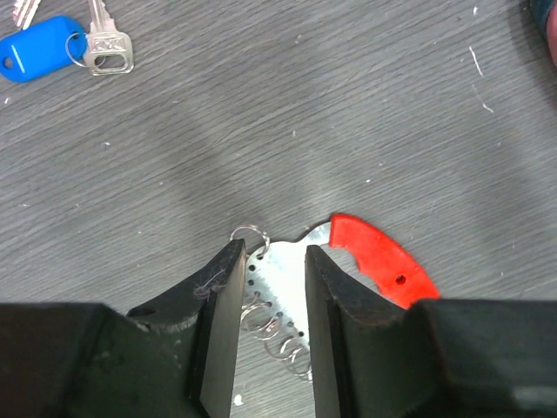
(1) If sunlight bounced off a mirror at the blue tag seen at (33, 52) and landed on the curved red plastic grip, which way in the frame would the reflected light travel, right or left?
Solution: Right
(2) When the curved red plastic grip is pulled away from the blue tag seen at (33, 52), which side of the curved red plastic grip goes last, left or right?
Solution: Left
